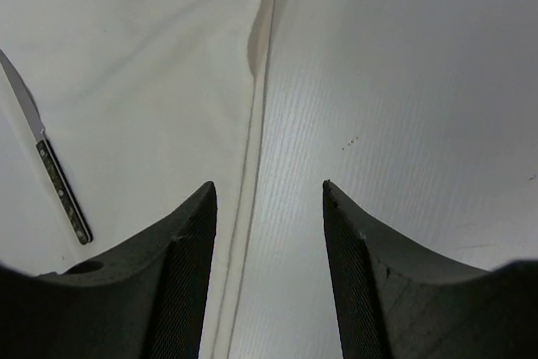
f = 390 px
distance from fingertips to the knife at (26,101)?
A) 23.3 centimeters
B) 59.0 centimeters
C) 37.1 centimeters
C)

What advance is still needed to bring the fingertips level with the white napkin at (133,35)?
A) 35.4 centimeters
B) 62.9 centimeters
C) 19.9 centimeters
C)

Left or right: where is the white napkin at (133,35) relative to the jaws?
A) left
B) right
A)

